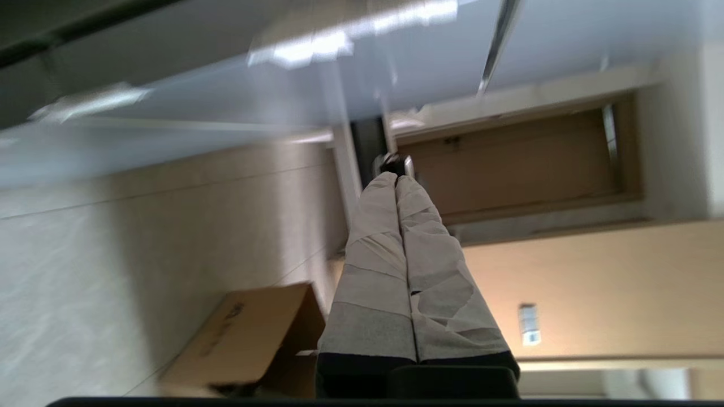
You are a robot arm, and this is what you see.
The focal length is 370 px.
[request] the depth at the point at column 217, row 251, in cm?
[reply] I'd say 171.3 centimetres.
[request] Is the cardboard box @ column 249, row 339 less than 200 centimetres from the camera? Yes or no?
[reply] Yes
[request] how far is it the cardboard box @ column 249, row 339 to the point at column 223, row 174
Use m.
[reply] Around 0.803 metres, point to point.
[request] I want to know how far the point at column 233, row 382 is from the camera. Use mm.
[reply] 1300 millimetres, roughly.
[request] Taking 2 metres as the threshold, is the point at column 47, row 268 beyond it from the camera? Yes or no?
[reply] No
